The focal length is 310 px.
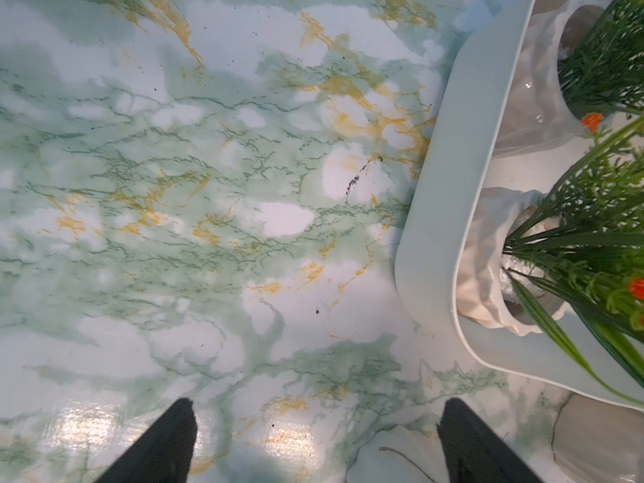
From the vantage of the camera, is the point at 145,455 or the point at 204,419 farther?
the point at 204,419

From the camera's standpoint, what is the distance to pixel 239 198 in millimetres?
207

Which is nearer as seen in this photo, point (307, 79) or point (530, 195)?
point (530, 195)

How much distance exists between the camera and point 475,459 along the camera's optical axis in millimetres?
78

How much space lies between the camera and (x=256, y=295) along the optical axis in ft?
0.709

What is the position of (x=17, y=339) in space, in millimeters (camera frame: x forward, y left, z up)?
(166, 166, -50)

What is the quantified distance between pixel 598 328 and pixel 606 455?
0.257 m

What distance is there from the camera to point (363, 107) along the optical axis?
0.782 ft

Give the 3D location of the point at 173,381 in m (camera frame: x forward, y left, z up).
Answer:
(0.198, 0.094, -0.083)

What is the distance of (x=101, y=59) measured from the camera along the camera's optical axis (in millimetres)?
172

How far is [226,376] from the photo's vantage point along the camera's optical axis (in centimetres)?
21.1

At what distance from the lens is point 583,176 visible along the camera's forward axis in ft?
0.509

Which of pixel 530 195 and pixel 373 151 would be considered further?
pixel 373 151

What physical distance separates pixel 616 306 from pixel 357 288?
146 millimetres

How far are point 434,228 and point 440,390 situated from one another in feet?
0.520

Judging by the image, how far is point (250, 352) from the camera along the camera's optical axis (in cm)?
21.7

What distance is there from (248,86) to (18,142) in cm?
12.9

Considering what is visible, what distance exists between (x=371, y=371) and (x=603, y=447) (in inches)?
10.09

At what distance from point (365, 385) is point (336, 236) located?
4.58 inches

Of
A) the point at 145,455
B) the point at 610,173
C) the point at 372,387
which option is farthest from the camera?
the point at 372,387

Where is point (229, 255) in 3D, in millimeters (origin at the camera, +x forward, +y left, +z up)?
(207, 62, -8)

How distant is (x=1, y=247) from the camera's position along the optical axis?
0.160 metres

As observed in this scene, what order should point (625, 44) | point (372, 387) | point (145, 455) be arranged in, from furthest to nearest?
point (372, 387), point (625, 44), point (145, 455)
